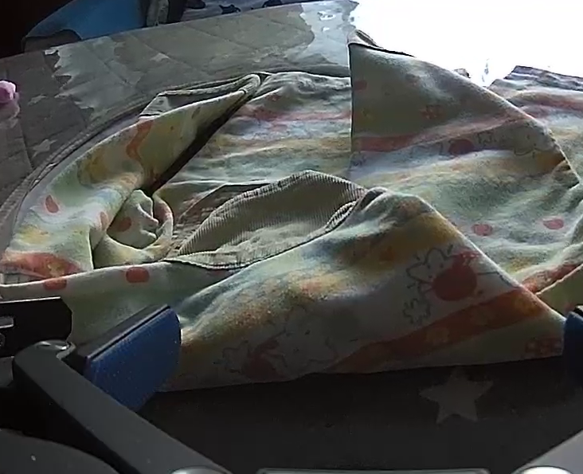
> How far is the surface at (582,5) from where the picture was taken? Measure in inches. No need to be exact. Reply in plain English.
That's 18 in.
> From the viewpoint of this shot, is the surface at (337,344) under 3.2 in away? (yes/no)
No.
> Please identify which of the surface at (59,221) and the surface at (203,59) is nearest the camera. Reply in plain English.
The surface at (59,221).
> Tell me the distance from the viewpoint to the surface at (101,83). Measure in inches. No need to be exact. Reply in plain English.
Roughly 22 in.
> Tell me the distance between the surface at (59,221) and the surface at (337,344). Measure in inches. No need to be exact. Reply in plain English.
Roughly 6 in in a straight line.
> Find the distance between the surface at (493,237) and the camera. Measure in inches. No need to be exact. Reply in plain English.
I'd say 10 in.
